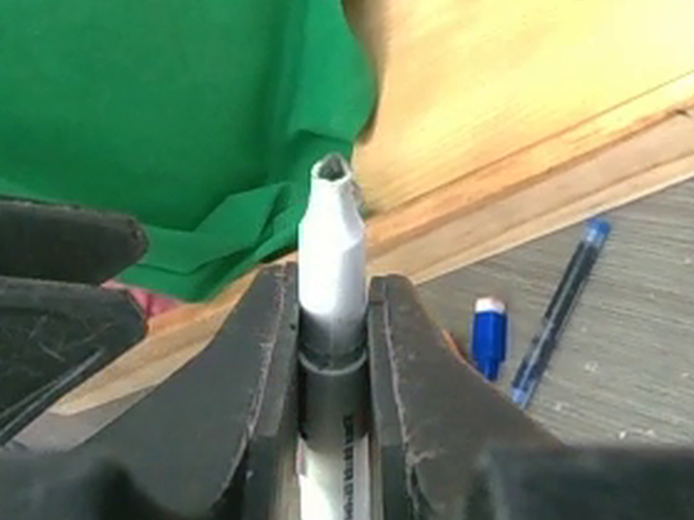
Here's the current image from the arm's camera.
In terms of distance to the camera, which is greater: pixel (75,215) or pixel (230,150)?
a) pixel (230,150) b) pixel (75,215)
a) pixel (230,150)
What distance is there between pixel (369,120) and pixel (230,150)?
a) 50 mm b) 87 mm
b) 87 mm
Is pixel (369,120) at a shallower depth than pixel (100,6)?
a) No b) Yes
a) No
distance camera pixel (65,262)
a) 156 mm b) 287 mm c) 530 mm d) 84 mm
b) 287 mm
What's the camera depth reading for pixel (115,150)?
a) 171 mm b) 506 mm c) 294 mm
b) 506 mm
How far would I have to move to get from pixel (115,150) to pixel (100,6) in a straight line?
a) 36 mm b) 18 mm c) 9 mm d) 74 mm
d) 74 mm
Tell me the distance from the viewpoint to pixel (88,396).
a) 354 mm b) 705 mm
b) 705 mm
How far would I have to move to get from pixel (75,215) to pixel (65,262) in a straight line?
14 mm
